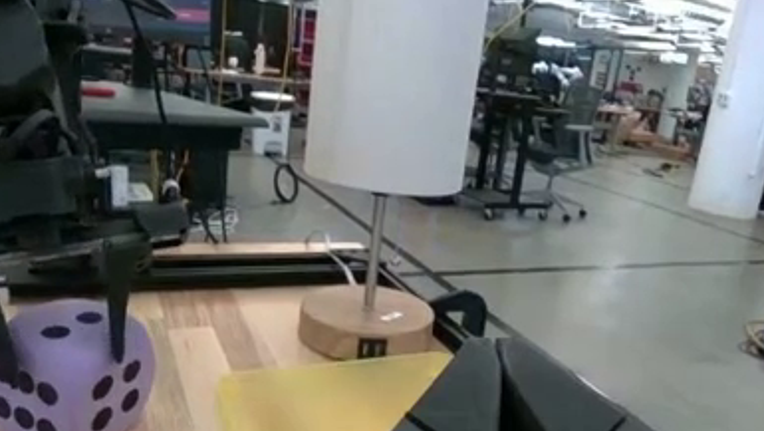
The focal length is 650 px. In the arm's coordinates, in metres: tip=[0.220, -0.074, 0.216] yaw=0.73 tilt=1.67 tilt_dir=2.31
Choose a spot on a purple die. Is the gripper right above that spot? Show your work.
Purple die: at (72, 402)
Going straight down, the gripper lands: below the image
Error right in the image ~ -0.224 m
Error up in the image ~ 0.279 m
Image right, in the arm's axes = (cos(yaw), sin(yaw)) = (cos(0.73), sin(0.73)) = (0.745, 0.667)
Image up, in the arm's axes = (-sin(yaw), cos(yaw)) = (-0.667, 0.745)
Move = error right * image right + error up * image up = -0.224 * (0.745, 0.667) + 0.279 * (-0.667, 0.745) = (-0.353, 0.058) m
New position = tip + move = (0.220, -0.074) + (-0.353, 0.058) = (-0.133, -0.016) m
Distance to move = sqrt((-0.353)**2 + 0.058**2) = 0.358 m
Lined up (within 0.02 m)? 0.358 >= 0.02, so no
